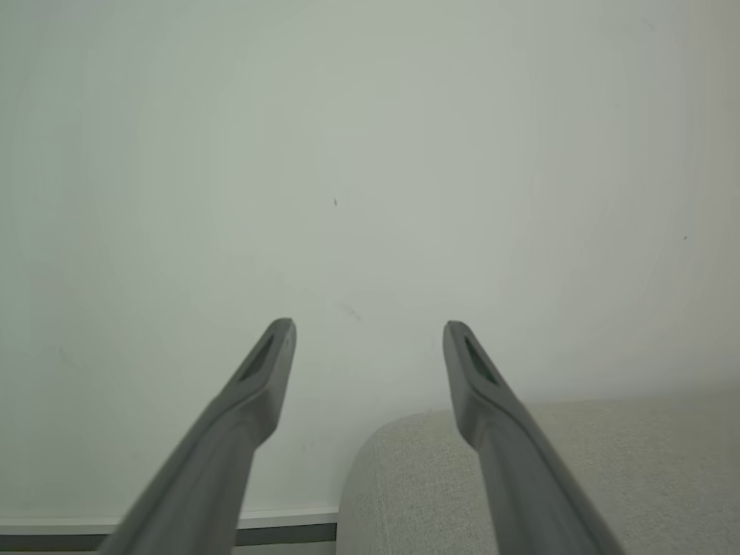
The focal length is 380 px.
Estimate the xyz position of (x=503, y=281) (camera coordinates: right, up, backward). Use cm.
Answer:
(21.0, -0.6, -59.0)

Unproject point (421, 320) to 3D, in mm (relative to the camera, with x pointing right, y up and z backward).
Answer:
(81, -67, -594)

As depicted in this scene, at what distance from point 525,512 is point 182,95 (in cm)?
59.2

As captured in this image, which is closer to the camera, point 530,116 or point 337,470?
point 530,116

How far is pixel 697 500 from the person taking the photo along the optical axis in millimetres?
289

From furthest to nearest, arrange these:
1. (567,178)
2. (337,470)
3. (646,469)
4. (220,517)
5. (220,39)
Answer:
(337,470) > (567,178) > (220,39) > (646,469) > (220,517)

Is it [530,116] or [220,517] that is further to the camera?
[530,116]

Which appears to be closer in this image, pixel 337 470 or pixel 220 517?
pixel 220 517

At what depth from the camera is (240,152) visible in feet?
1.73

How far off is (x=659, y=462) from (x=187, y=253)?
2.025 ft

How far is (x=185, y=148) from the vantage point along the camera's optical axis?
520mm

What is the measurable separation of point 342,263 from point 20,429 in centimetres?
59.1

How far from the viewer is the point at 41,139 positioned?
1.654 ft

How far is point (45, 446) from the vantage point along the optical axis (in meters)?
0.59

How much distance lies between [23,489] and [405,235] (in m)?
0.78

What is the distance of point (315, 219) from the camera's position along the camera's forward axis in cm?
55.1

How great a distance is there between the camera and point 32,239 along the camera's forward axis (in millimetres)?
526

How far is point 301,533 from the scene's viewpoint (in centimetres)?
65.9

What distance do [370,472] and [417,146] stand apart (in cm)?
42.7

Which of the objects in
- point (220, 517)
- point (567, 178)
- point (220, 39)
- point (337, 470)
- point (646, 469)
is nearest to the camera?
point (220, 517)

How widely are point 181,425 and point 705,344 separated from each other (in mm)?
914

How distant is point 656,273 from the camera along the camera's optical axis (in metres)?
0.60

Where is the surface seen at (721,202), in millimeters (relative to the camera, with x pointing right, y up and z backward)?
(559, 121, -581)
